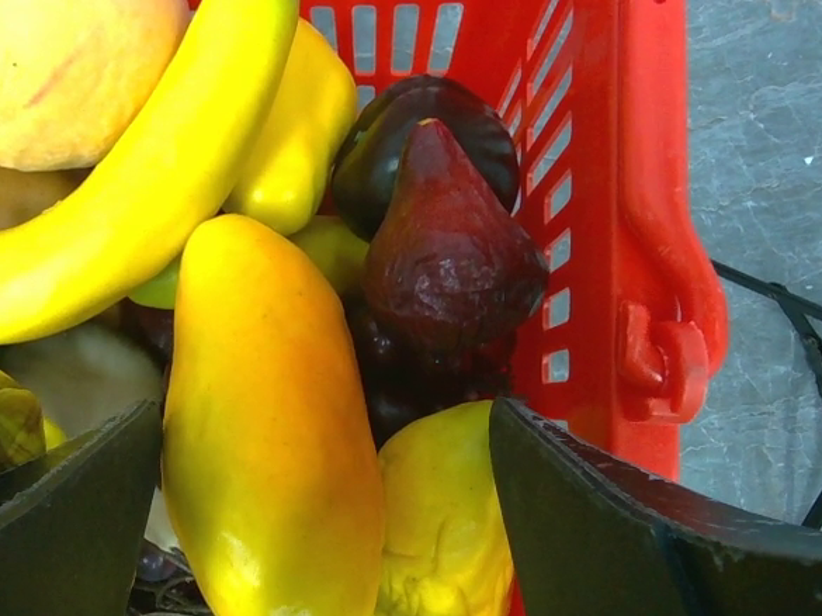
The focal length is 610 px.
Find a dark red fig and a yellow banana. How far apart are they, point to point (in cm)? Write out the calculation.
Dark red fig: at (454, 274), depth ≈ 15.0 cm
Yellow banana: at (3, 287), depth ≈ 15.5 cm
Difference in the image plane ≈ 11.4 cm
Depth difference = 15.5 - 15.0 = 0.5 cm
Straight-line distance = √(difference in the image plane² + depth difference²) = √(11.4² + 0.5²) = 11.4 cm
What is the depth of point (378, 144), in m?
0.190
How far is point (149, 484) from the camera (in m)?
0.140
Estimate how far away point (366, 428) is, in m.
0.145
